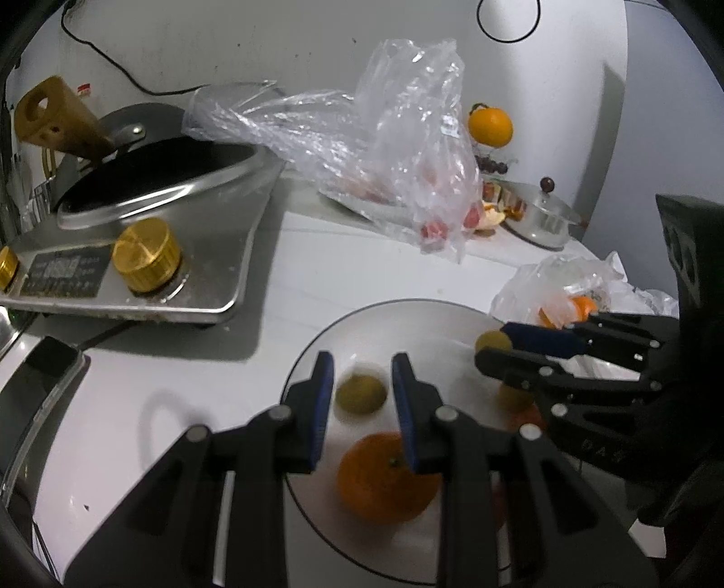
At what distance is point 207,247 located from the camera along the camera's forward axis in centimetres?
14.0

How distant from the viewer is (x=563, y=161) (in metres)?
0.621

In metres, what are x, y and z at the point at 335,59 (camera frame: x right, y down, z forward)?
(-0.047, -0.451, 0.396)

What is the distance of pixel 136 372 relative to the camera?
0.144m

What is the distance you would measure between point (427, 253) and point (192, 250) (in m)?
0.246

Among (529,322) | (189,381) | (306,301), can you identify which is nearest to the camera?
(189,381)

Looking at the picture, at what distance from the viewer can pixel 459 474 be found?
0.053 metres

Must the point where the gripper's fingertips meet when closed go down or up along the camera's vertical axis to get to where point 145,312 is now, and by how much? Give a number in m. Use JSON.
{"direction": "up", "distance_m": 0.024}

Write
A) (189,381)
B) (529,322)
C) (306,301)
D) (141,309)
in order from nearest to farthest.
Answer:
(141,309), (189,381), (529,322), (306,301)

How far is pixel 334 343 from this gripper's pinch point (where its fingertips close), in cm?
3.2

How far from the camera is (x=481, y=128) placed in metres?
0.436

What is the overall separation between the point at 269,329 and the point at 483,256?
0.267 meters

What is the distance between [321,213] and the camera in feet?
1.183

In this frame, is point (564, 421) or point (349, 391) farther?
point (349, 391)

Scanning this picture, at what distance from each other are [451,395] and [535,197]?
39.6cm

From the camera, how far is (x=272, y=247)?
0.284m

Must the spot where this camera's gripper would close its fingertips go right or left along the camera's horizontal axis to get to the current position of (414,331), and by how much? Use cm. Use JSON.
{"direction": "right", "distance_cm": 3.7}

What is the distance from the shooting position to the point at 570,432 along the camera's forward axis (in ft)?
0.229

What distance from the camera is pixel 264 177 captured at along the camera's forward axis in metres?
0.228

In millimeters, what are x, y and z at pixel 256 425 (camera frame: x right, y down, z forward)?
(-30, 39, 71)

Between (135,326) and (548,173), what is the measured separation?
3.202 feet

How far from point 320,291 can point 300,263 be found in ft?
0.151

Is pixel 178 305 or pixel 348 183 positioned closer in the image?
pixel 178 305

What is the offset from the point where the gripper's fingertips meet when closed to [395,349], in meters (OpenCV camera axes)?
(0.024, 0.004, 0.050)

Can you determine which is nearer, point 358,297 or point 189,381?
point 189,381

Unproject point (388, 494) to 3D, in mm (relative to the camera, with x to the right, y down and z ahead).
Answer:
(11, 76, 83)

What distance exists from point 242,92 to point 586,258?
650 mm
